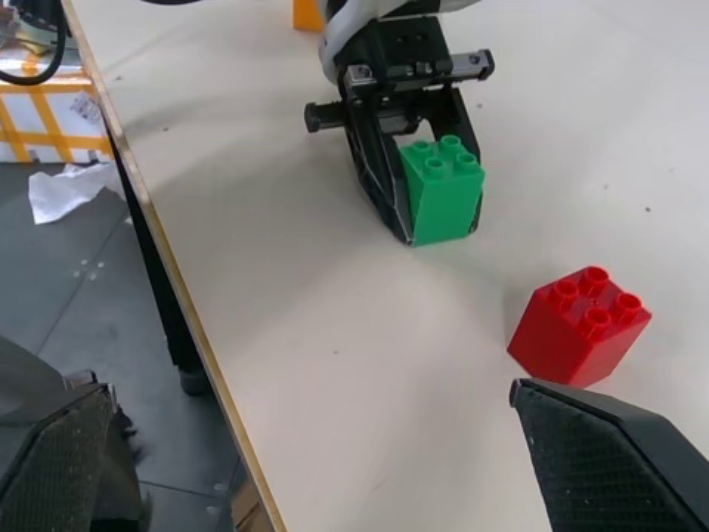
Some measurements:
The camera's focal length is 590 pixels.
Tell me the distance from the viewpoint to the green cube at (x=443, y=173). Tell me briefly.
It's roughly 0.265 m from the lens.
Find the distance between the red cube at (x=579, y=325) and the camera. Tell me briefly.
Somewhere near 0.210 m.
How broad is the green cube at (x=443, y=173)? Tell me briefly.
I'd put it at 0.034 m.
